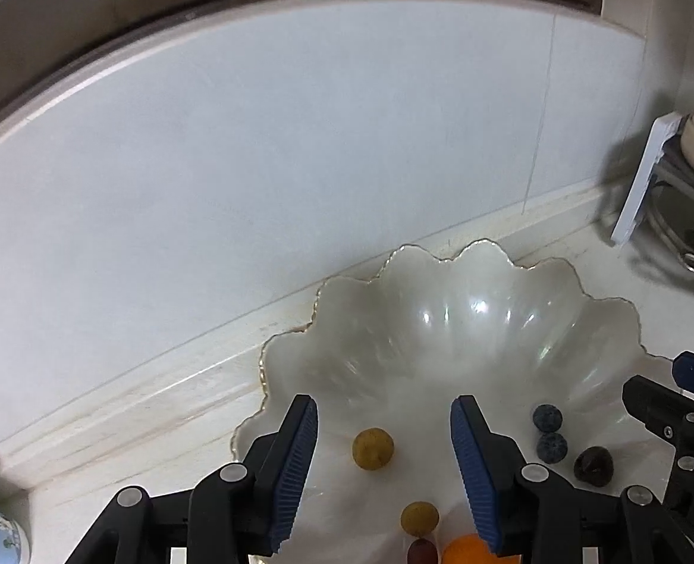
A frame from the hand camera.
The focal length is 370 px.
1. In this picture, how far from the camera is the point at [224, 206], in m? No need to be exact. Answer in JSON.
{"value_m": 0.20}
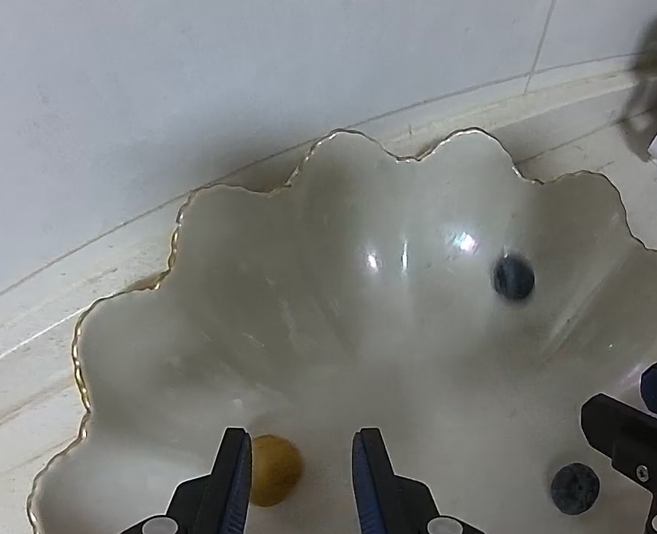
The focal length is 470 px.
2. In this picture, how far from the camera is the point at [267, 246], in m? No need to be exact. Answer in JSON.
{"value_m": 0.19}
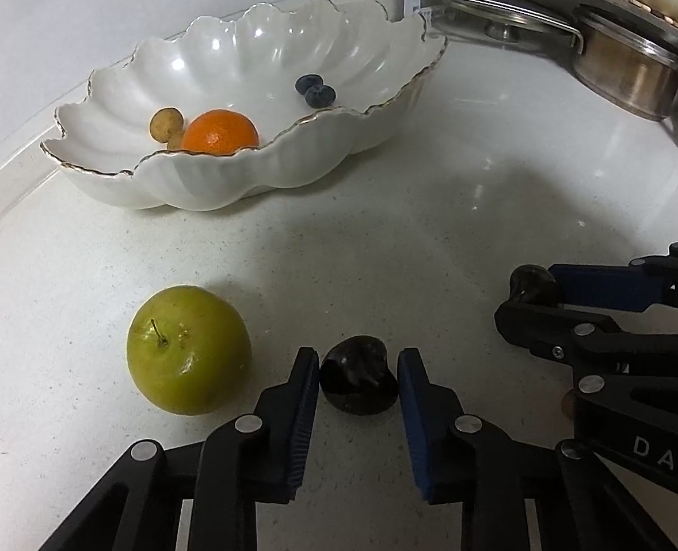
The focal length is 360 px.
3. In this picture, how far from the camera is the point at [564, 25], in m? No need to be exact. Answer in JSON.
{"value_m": 0.26}
